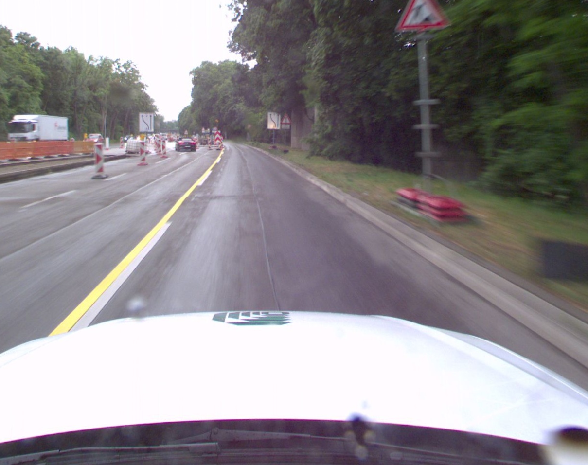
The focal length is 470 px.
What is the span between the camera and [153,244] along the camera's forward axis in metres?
6.66

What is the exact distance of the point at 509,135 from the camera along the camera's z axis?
43.9 feet

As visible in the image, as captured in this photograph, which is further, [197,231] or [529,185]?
[529,185]

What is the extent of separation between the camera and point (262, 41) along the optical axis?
3138 cm

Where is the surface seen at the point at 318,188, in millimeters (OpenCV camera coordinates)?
(617, -1194, 12977)

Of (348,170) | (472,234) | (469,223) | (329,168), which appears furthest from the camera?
(329,168)

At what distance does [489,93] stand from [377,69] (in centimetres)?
634

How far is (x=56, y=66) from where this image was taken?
58223 millimetres

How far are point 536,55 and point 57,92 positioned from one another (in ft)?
255

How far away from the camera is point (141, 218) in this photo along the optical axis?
862 cm

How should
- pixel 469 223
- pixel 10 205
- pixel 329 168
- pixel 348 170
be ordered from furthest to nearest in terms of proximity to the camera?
1. pixel 329 168
2. pixel 348 170
3. pixel 10 205
4. pixel 469 223

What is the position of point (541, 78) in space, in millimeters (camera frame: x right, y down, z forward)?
(3860, -2413, 7536)

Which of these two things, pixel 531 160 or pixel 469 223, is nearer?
pixel 469 223

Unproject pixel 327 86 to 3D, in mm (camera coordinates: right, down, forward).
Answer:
(1160, -5069, 16244)

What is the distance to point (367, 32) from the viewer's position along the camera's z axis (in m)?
19.4

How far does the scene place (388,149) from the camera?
75.2 ft

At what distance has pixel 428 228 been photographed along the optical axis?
7063 millimetres

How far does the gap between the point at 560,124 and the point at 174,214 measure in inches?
270

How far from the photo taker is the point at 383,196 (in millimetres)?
9729

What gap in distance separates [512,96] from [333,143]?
1089 centimetres

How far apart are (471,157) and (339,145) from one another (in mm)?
6896

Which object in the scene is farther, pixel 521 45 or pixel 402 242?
pixel 521 45

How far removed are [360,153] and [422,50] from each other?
13.0 metres
